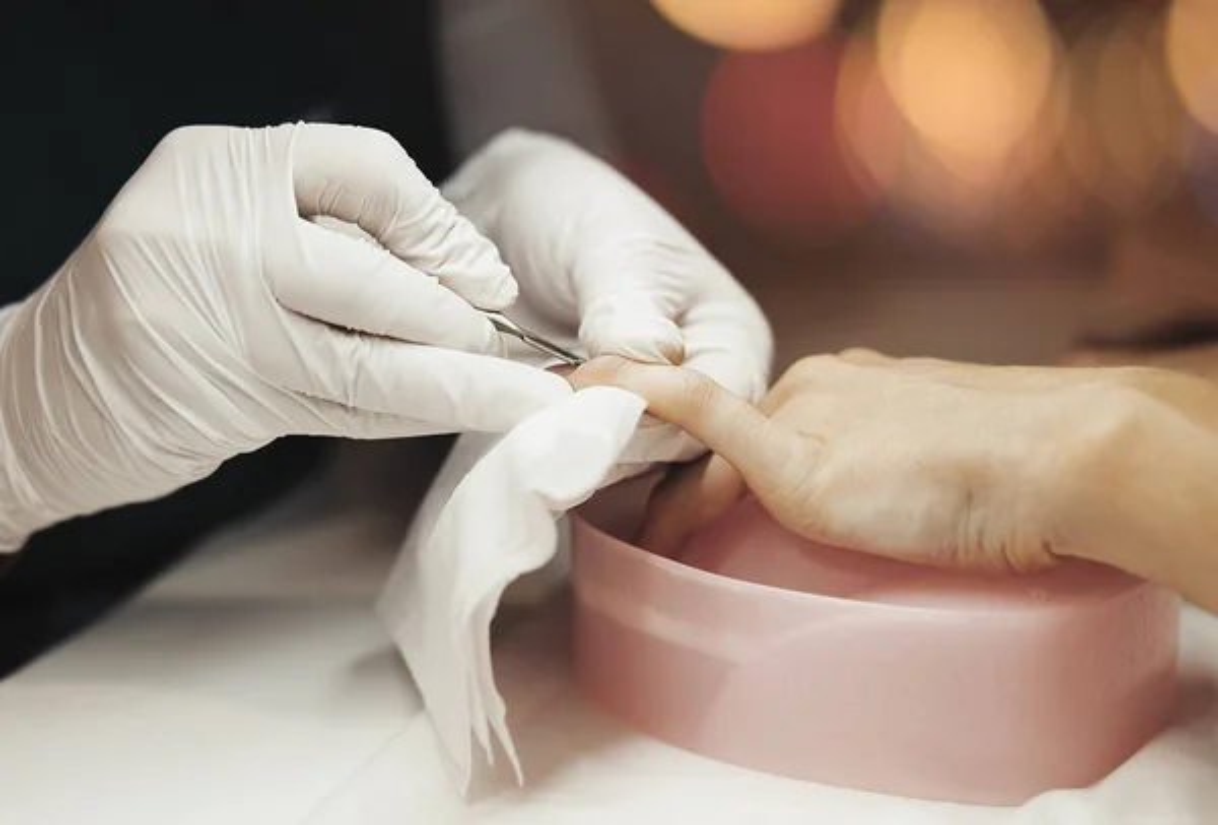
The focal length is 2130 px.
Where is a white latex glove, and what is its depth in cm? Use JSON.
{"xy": [612, 269], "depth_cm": 70.6}
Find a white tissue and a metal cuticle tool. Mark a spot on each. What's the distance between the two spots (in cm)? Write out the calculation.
White tissue: at (492, 555), depth ≈ 60.0 cm
Metal cuticle tool: at (532, 338), depth ≈ 66.3 cm
Difference across the image ≈ 6.4 cm
Depth difference = 66.3 - 60.0 = 6.3 cm
Distance = √(difference across the image² + depth difference²) = √(6.4² + 6.3²) = 9.0 cm
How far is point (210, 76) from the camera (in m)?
0.73
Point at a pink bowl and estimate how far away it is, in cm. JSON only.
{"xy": [869, 661], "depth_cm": 60.2}
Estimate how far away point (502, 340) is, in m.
0.65
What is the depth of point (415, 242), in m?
0.64
